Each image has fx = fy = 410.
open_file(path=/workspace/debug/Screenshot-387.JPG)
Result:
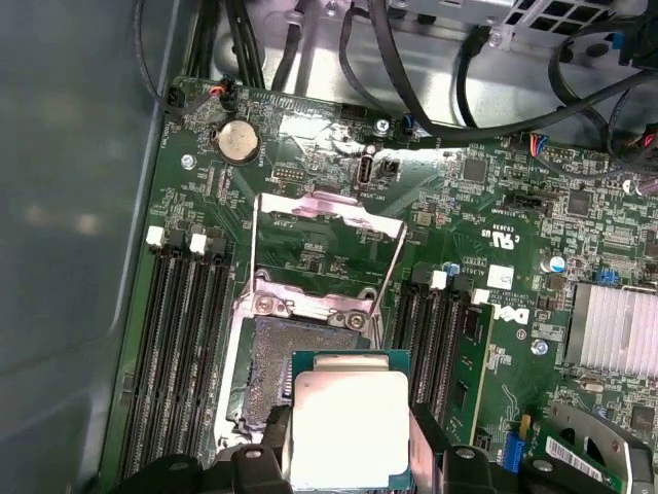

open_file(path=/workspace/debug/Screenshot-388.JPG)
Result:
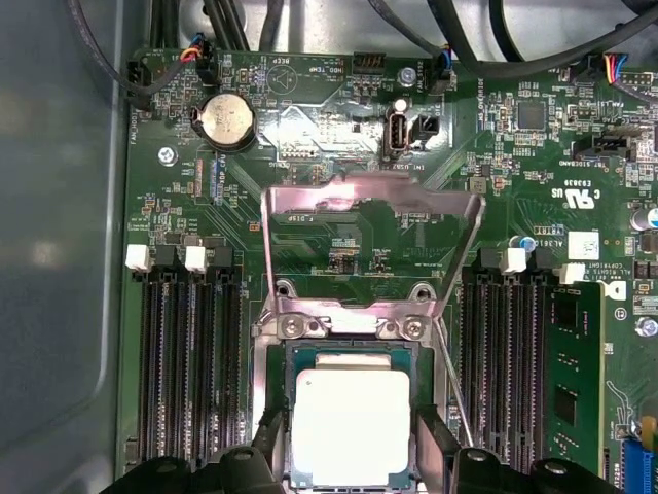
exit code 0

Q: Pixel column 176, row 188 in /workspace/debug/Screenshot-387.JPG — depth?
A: Somewhere near 208 mm.
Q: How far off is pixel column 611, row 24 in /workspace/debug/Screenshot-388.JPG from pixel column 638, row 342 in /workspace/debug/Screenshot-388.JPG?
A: Estimated: 141 mm.
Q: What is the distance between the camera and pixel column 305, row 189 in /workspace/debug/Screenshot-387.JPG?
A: Around 210 mm.
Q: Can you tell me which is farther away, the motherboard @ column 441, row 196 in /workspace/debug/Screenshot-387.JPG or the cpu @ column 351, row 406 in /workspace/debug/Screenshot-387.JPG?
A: The motherboard sits farther back.
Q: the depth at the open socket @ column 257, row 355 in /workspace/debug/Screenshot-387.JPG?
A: It's about 204 mm away.
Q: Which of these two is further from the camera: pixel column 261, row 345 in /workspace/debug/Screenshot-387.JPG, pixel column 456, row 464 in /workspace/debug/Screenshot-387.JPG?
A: It would be pixel column 261, row 345 in /workspace/debug/Screenshot-387.JPG.
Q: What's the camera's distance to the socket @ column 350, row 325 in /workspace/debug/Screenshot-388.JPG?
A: Close to 157 mm.
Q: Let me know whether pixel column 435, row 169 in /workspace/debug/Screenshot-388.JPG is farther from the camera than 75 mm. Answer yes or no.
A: Yes
